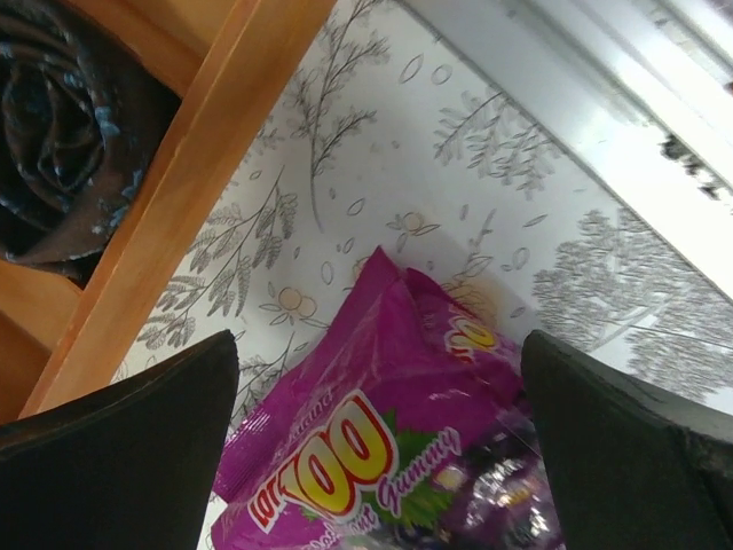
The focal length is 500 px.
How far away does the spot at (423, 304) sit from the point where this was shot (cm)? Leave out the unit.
16.7
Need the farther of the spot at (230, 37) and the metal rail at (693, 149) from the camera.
metal rail at (693, 149)
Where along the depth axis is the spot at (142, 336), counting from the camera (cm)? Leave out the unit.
24.1
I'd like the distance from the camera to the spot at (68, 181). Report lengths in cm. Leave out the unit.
16.0
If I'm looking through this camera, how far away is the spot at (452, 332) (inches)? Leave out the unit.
6.0
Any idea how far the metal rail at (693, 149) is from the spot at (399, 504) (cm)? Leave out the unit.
15.4
